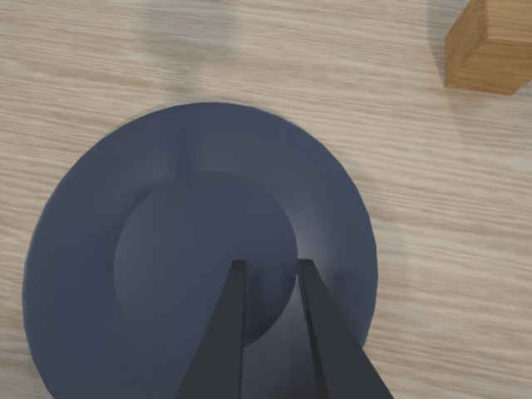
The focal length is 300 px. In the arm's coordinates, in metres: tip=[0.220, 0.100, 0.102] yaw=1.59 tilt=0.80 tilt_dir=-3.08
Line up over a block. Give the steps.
Block: at (490, 47)
Spot straight below the gripper: (272, 266)
Offset right in the picture ≈ 0.132 m
Offset up in the picture ≈ 0.124 m
Picture right, in the arm's axes = (cos(yaw), sin(yaw)) = (cos(1.59), sin(1.59)) = (-0.019, 1.000)
Picture up, in the arm's axes = (-sin(yaw), cos(yaw)) = (-1.000, -0.019)
Move = offset right × picture right + offset up × picture up = 0.132 × (-0.019, 1.000) + 0.124 × (-1.000, -0.019) = (-0.127, 0.130) m
Target = tip + move = (0.220, 0.100) + (-0.127, 0.130) = (0.093, 0.230) m
Length of the move = √((-0.127)² + 0.130²) = 0.182 m
Lined up already (within 0.02 m)? 0.182 ≥ 0.02, so no
